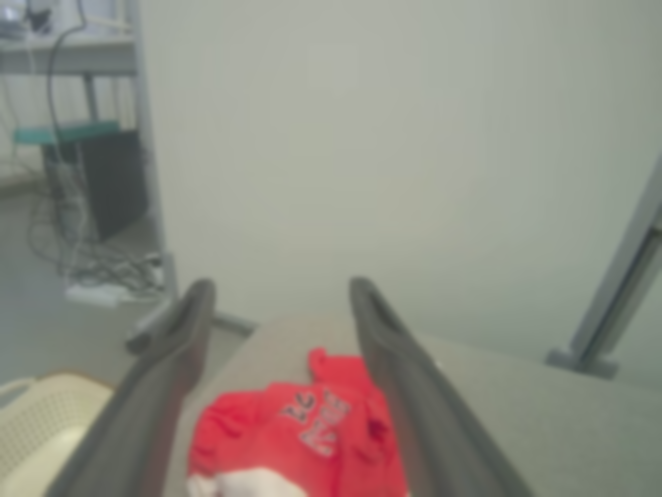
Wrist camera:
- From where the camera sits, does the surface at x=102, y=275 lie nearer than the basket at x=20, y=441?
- no
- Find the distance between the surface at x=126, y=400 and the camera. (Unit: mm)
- 58 mm
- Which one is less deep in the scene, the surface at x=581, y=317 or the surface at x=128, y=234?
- the surface at x=581, y=317
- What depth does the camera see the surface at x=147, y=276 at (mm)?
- 1227 mm
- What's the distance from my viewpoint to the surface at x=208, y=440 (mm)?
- 238 mm
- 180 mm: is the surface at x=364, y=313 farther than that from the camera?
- no
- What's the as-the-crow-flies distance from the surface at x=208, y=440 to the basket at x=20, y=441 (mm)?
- 591 mm
